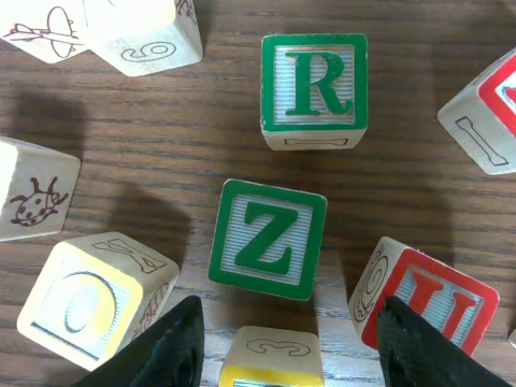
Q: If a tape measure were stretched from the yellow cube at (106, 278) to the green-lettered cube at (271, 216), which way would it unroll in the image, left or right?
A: right
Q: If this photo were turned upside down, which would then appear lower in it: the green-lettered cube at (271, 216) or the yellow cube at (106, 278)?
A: the green-lettered cube
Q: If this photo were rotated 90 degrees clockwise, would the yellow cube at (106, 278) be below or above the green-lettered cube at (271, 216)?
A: above
